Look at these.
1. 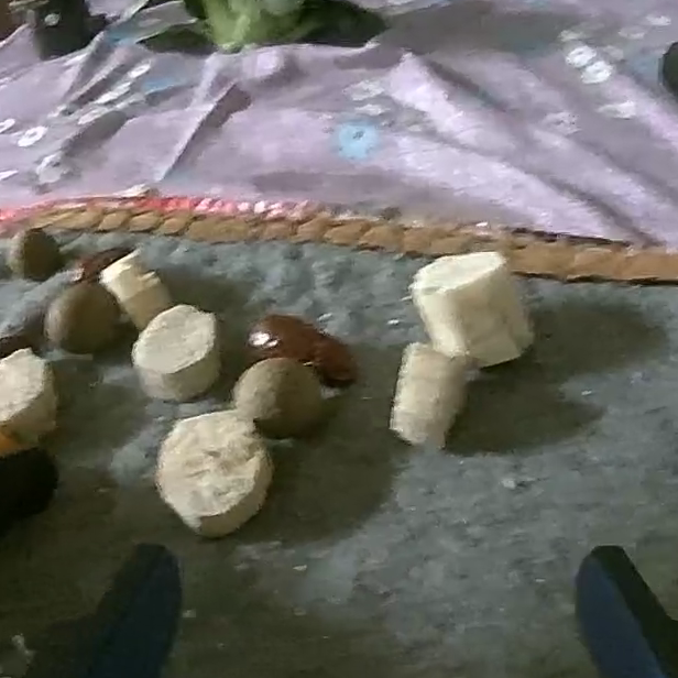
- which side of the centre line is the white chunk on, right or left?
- Left.
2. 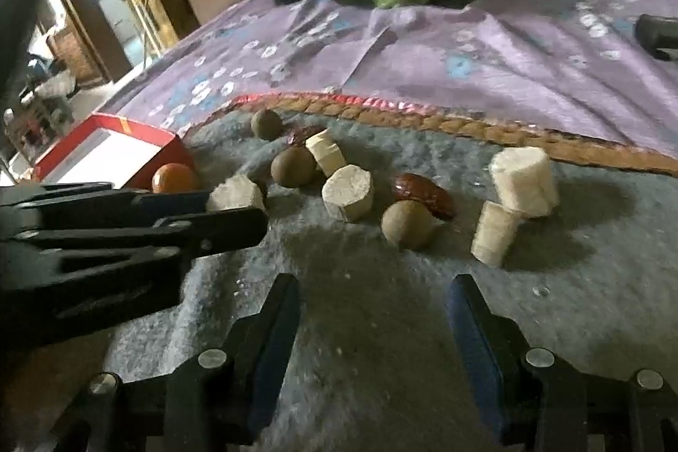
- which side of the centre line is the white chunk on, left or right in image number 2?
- Right.
